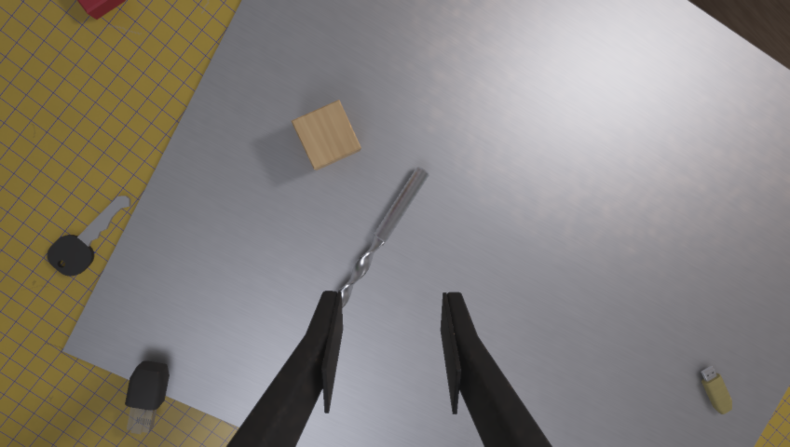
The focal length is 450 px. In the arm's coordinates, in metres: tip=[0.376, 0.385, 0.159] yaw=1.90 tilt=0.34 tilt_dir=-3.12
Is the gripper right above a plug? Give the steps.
Plug: pixel (145, 395)
Going straight down, the gripper lands at: (374, 262)
Offset right in the image ≈ -0.124 m
Offset up in the image ≈ -0.069 m
Image right, in the arm's axes = (cos(yaw), sin(yaw)) = (cos(1.90), sin(1.90)) = (-0.323, 0.946)
Image up, in the arm's axes = (-sin(yaw), cos(yaw)) = (-0.946, -0.323)
Move = offset right · image right + offset up · image up = -0.124 · (-0.323, 0.946) + (-0.069) · (-0.946, -0.323) = (0.105, -0.095) m
Target = tip + move = (0.376, 0.385) + (0.105, -0.095) = (0.481, 0.290) m
Length of the move = √(0.105² + (-0.095)²) = 0.142 m
Lined up (within 0.02 m)? 0.142 ≥ 0.02, so no
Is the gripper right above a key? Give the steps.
Key: pixel (80, 244)
Going straight down, the gripper lands at: (374, 262)
Offset right in the image ≈ -0.159 m
Offset up in the image ≈ 0.012 m
Image right, in the arm's axes = (cos(yaw), sin(yaw)) = (cos(1.90), sin(1.90)) = (-0.323, 0.946)
Image up, in the arm's axes = (-sin(yaw), cos(yaw)) = (-0.946, -0.323)
Move = offset right · image right + offset up · image up = -0.159 · (-0.323, 0.946) + 0.012 · (-0.946, -0.323) = (0.040, -0.154) m
Target = tip + move = (0.376, 0.385) + (0.040, -0.154) = (0.416, 0.231) m
Length of the move = √(0.040² + (-0.154)²) = 0.159 m
Lined up (within 0.02 m)? 0.159 ≥ 0.02, so no
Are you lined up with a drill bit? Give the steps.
Drill bit: pixel (386, 229)
Going straight down, the gripper lands at: (374, 262)
Offset right in the image ≈ 0.007 m
Offset up in the image ≈ 0.020 m
Image right, in the arm's axes = (cos(yaw), sin(yaw)) = (cos(1.90), sin(1.90)) = (-0.323, 0.946)
Image up, in the arm's axes = (-sin(yaw), cos(yaw)) = (-0.946, -0.323)
Move = offset right · image right + offset up · image up = 0.007 · (-0.323, 0.946) + 0.020 · (-0.946, -0.323) = (-0.021, 0.000) m
Target = tip + move = (0.376, 0.385) + (-0.021, 0.000) = (0.355, 0.385) m
Length of the move = √((-0.021)² + 0.000²) = 0.021 m
Lined up (within 0.02 m)? 0.021 ≥ 0.02, so no
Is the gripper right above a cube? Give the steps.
Cube: pixel (326, 135)
Going straight down, the gripper lands at: (374, 262)
Offset right in the image ≈ -0.026 m
Offset up in the image ≈ 0.070 m
Image right, in the arm's axes = (cos(yaw), sin(yaw)) = (cos(1.90), sin(1.90)) = (-0.323, 0.946)
Image up, in the arm's axes = (-sin(yaw), cos(yaw)) = (-0.946, -0.323)
Move = offset right · image right + offset up · image up = -0.026 · (-0.323, 0.946) + 0.070 · (-0.946, -0.323) = (-0.058, -0.047) m
Target = tip + move = (0.376, 0.385) + (-0.058, -0.047) = (0.318, 0.338) m
Length of the move = √((-0.058)² + (-0.047)²) = 0.075 m
Lined up (within 0.02 m)? 0.075 ≥ 0.02, so no
